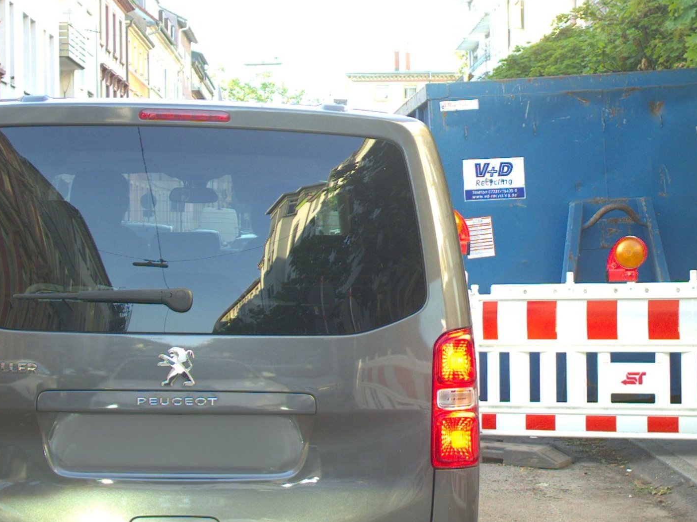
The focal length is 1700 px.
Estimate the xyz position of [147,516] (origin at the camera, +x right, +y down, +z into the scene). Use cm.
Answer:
(-56, 71, 479)

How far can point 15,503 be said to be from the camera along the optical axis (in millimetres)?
4770

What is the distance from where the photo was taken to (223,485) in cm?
481

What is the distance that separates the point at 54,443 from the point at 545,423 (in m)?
6.57

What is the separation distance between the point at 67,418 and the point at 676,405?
29.9 ft

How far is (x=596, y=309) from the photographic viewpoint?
10.9m

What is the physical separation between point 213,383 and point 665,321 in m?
6.35

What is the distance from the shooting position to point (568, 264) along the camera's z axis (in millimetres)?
12168

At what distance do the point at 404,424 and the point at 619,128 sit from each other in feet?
25.6

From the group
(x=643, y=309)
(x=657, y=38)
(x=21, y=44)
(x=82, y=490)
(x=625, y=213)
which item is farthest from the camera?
(x=21, y=44)

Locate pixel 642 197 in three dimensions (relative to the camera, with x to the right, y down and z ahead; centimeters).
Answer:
(214, -46, 1234)

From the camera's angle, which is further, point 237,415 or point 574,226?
point 574,226

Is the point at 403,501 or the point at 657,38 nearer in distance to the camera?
the point at 403,501

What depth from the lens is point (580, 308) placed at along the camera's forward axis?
1088 centimetres

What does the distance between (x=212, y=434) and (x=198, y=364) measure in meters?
0.21

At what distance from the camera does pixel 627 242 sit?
12300 millimetres

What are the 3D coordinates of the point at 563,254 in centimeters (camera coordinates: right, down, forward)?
(156, -5, 1230)

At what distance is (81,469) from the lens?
4824mm

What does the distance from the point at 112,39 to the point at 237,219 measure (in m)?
56.5

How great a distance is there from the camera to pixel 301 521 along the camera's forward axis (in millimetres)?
4855

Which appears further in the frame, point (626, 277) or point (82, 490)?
point (626, 277)

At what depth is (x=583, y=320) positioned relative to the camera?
35.7 feet

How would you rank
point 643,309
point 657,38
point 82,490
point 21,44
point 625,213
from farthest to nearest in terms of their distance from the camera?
point 21,44 → point 657,38 → point 625,213 → point 643,309 → point 82,490
